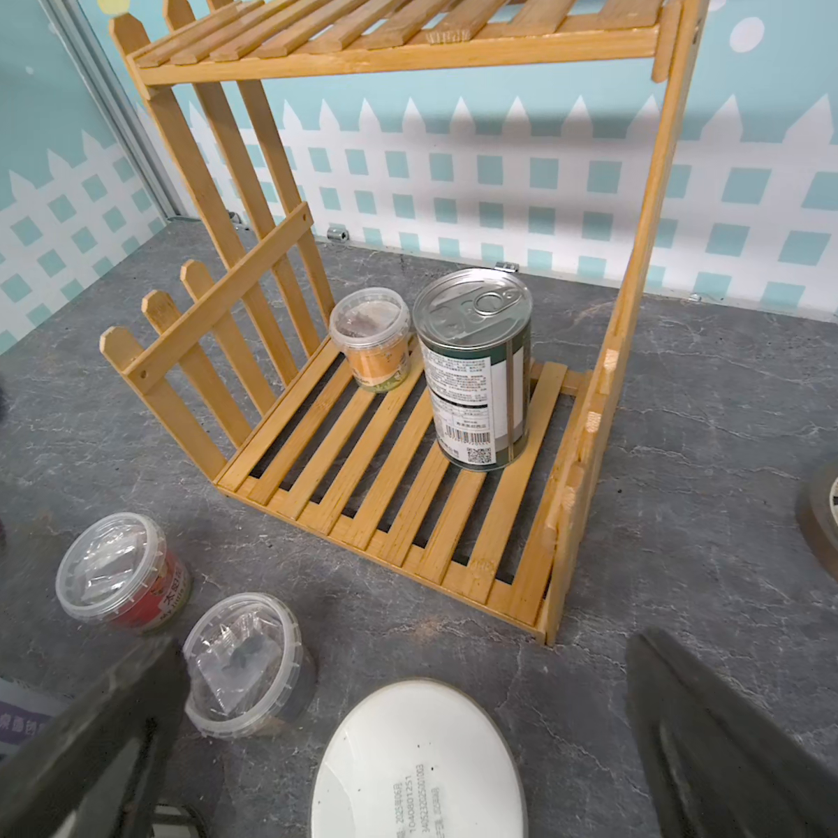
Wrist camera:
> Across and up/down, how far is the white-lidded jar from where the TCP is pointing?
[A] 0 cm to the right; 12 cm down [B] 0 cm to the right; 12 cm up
[A] 0 cm to the right; 12 cm down
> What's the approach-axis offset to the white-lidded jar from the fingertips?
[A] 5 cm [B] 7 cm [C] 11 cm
[A] 5 cm
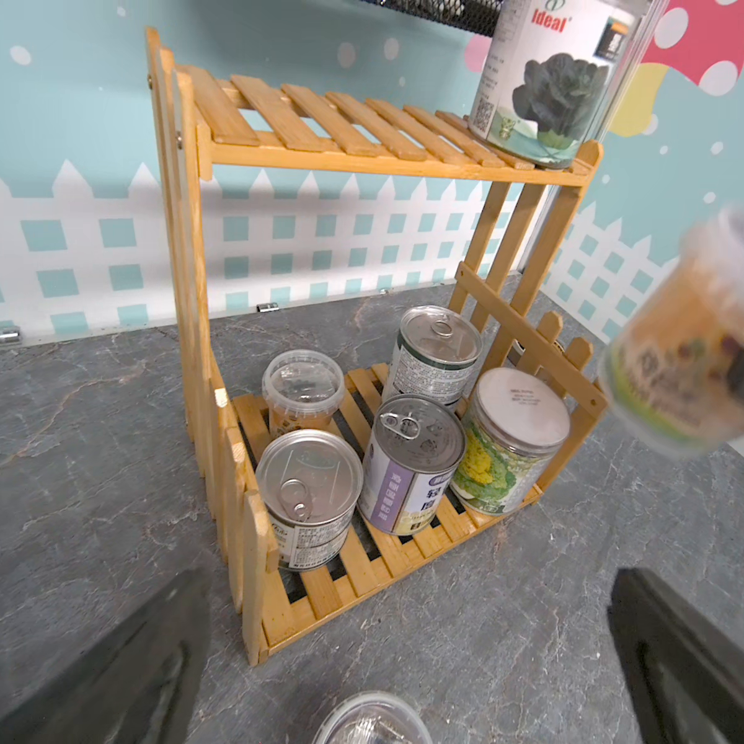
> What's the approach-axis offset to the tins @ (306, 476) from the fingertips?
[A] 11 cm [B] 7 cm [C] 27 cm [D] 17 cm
[D] 17 cm
